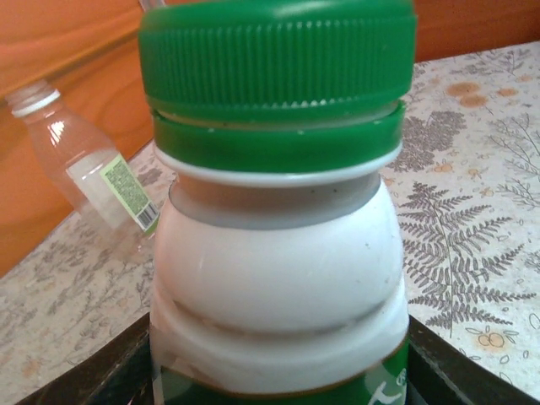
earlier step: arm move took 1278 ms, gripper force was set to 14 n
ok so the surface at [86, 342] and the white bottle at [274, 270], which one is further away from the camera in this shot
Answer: Looks like the surface at [86, 342].
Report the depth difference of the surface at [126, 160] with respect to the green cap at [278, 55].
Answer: 25.2 in behind.
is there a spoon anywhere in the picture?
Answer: no, there's no spoon in view.
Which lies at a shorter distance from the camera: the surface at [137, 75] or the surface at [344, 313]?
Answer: It's the surface at [344, 313].
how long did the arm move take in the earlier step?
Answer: the arm move took 1278 ms.
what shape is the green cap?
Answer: a short round cylinder
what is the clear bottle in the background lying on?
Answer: it's lying on the patterned cloth with the leaf and flower print.
